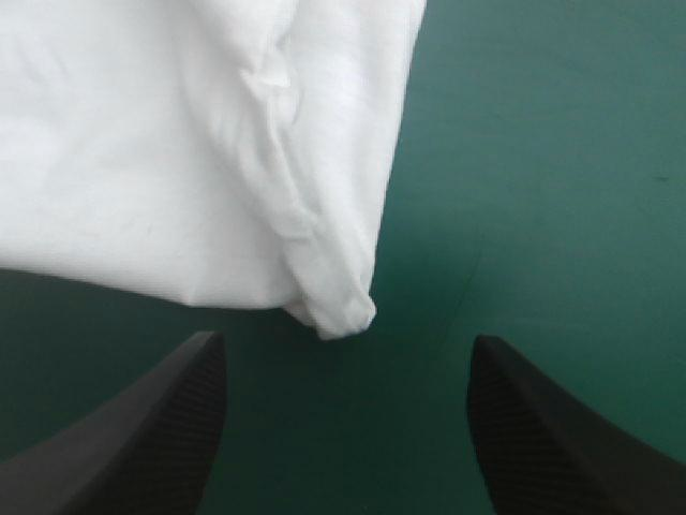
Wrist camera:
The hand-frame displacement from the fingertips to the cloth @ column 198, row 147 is 0.043 m to the left, 0.042 m up and 0.051 m forward.
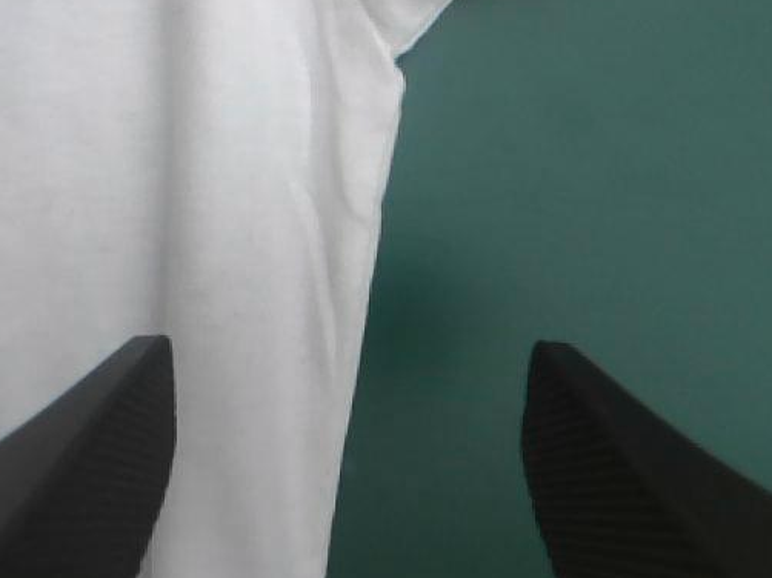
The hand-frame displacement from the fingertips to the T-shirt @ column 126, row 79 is 0.053 m to the left, 0.034 m up and 0.078 m forward.
